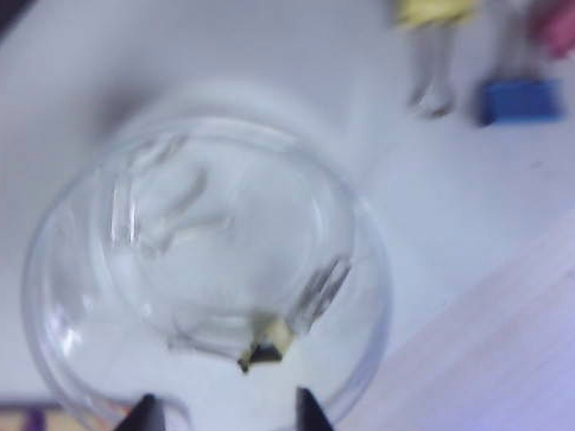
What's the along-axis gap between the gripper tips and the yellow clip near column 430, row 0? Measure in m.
0.129 metres

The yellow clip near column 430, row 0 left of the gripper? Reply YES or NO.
NO

